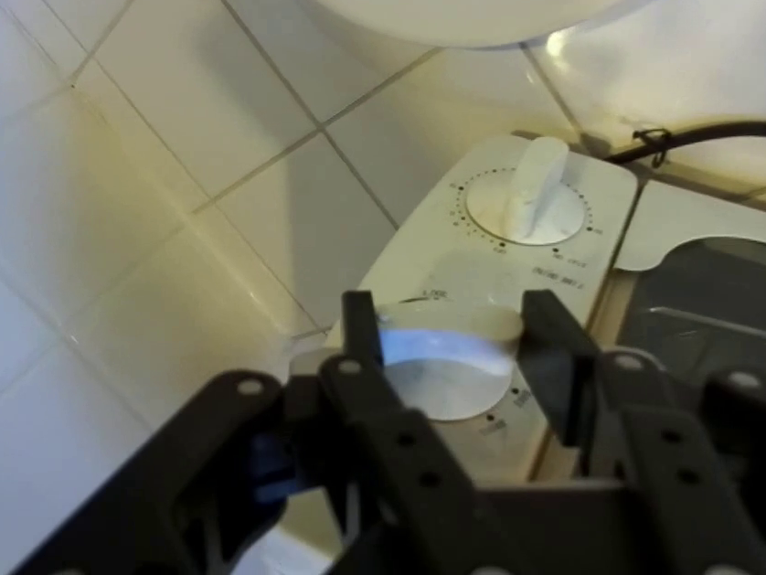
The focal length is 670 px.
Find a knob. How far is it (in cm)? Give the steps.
Pixel: (526, 207)
Endpoints: (468, 213), (564, 185)
Span in the image = √((564 − 468)² + (213 − 185)²) = 100 px
Physical span ≈ 3.4 cm
Depth = focal length × physical span / span in the image = 670 × 3.4 / 100 = 22.8 cm
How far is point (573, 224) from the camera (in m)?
0.22
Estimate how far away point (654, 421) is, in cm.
10.1
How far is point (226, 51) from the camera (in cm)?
34.3
